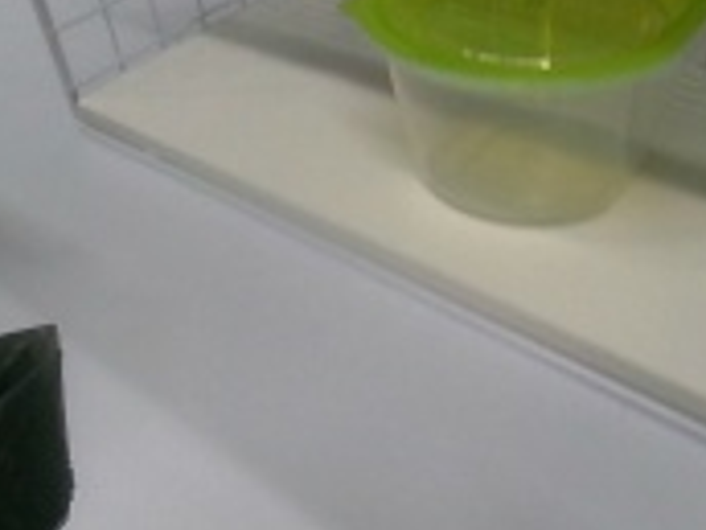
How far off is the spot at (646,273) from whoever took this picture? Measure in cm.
It's about 27.0 centimeters away.
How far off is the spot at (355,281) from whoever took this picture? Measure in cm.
It's about 30.3 centimeters away.
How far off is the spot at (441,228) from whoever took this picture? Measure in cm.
It's about 29.7 centimeters away.
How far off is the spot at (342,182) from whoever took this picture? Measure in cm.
It's about 32.4 centimeters away.
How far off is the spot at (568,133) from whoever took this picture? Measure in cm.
It's about 26.1 centimeters away.
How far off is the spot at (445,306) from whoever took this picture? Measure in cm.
It's about 28.5 centimeters away.
